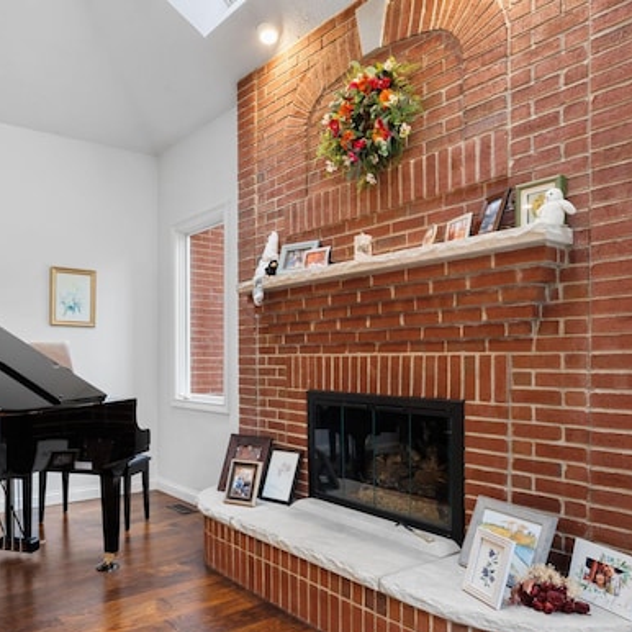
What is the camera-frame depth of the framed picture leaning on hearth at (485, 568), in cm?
189.8
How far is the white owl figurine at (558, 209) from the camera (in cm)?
198.3
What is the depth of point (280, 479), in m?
3.201
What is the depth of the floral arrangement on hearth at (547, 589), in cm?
181.0
